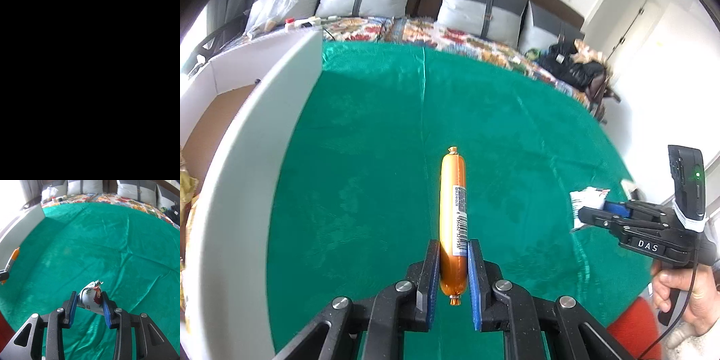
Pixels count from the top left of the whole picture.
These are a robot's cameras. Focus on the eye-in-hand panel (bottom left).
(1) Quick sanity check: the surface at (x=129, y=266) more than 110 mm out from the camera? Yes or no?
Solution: Yes
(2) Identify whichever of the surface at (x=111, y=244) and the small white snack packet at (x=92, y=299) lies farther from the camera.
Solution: surface at (x=111, y=244)
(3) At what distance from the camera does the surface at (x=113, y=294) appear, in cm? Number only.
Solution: 15.6
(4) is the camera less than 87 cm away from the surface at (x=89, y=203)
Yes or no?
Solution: Yes
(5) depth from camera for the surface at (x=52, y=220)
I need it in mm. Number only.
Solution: 334
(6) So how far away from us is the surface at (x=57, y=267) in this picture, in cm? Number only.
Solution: 19.7
